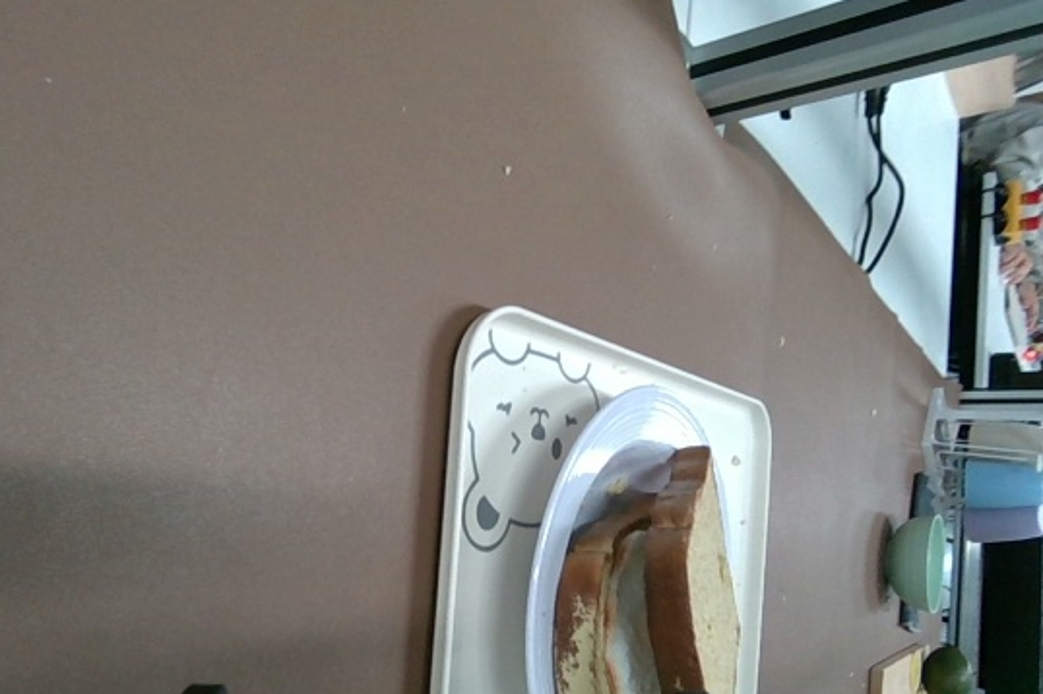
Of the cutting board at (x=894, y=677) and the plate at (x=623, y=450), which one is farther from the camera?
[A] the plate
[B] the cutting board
B
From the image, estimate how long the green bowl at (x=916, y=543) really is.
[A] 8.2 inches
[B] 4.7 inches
B
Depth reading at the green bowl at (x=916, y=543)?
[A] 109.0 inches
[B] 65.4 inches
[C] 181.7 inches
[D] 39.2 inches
D
